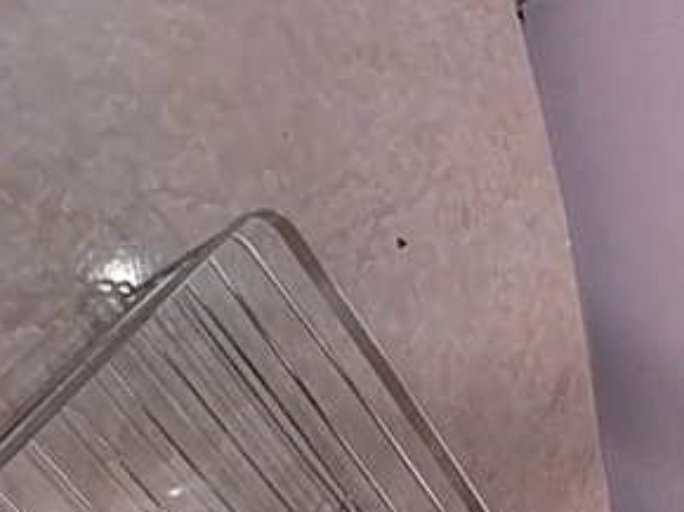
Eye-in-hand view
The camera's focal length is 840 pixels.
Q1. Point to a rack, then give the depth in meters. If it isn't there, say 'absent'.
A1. 135,470, 0.450 metres

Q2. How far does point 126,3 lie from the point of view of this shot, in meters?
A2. roughly 0.499 metres

